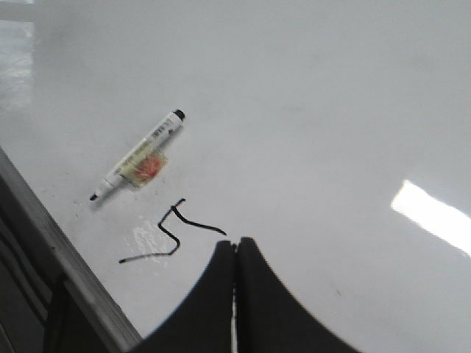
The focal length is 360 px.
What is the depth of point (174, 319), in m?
0.071
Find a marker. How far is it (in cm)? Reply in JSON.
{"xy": [144, 154], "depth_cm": 38.3}
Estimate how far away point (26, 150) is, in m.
0.460
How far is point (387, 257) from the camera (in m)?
0.292
